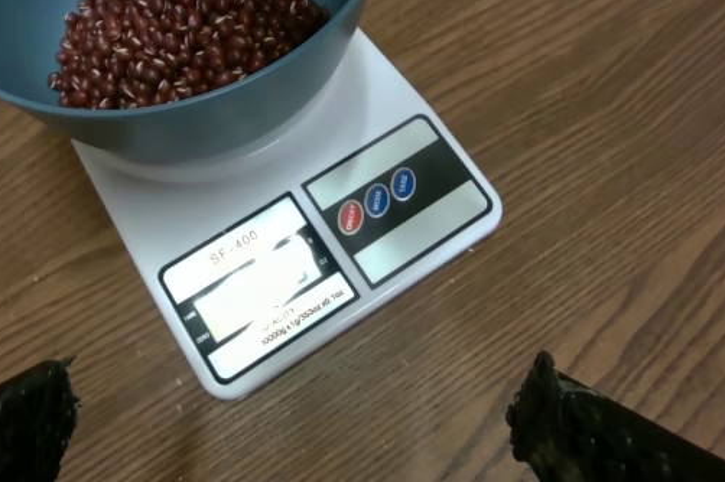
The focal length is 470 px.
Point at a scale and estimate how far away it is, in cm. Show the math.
Position in the image: (280, 234)
Edge pixels: (145, 278), (437, 116)
Span in pixels = √((437 − 145)² + (278 − 116)²) = 334 px
Real span ≈ 15.2 cm
Depth = focal length × real span / span in pixels = 470 × 15.2 / 334 = 21.4 cm
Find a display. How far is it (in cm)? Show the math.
Position in the image: (259, 285)
Edge pixels: (187, 330), (323, 244)
Span in pixels = √((323 − 187)² + (330 − 244)²) = 161 px
Real span ≈ 6.7 cm
Depth = focal length × real span / span in pixels = 470 × 6.7 / 161 = 19.6 cm
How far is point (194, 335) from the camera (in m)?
0.193
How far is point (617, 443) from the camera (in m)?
0.069
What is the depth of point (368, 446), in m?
0.190
